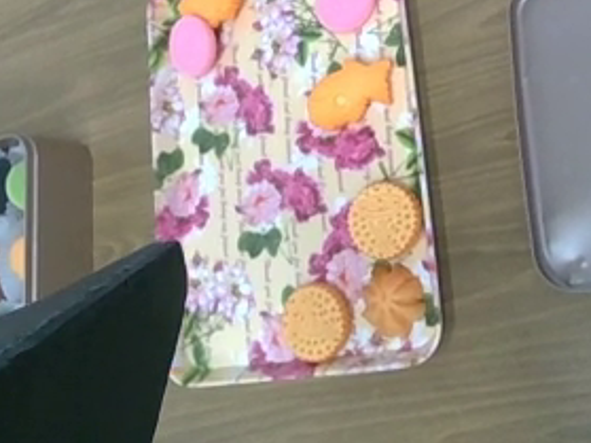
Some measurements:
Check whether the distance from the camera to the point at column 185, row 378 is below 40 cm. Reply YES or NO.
NO
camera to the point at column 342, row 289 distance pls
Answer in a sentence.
The point at column 342, row 289 sits about 53.4 cm away.
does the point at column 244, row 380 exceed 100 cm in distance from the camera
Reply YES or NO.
NO
